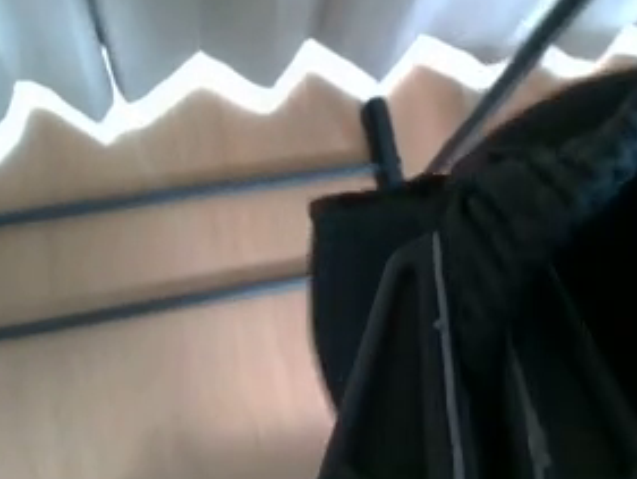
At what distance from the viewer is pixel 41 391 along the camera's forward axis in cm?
111.4

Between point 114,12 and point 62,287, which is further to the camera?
point 62,287

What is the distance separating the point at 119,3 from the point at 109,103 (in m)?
0.252

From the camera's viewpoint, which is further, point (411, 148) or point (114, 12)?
point (411, 148)

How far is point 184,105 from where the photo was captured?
126.5cm

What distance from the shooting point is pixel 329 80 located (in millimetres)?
1307

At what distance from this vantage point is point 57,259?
116.8 centimetres

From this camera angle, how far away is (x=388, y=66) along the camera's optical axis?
1208 mm

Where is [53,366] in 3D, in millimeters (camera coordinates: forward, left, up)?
(1126, 383, -187)

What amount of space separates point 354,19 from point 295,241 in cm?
35.4

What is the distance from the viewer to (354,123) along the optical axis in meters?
1.296

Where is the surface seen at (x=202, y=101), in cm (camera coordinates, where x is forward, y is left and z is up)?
(127.1, 18.5, 22.5)

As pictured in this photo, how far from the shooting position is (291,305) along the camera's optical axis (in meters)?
1.192

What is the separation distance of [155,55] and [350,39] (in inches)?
11.57

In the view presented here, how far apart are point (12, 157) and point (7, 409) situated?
0.379m

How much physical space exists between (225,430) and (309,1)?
63.4 cm

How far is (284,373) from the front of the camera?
3.814 feet

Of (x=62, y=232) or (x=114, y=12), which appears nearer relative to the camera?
(x=114, y=12)

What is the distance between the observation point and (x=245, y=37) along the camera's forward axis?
43.58 inches

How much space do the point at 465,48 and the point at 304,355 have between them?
594 millimetres

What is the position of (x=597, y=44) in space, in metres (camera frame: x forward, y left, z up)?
(1.308, -0.500, 0.350)
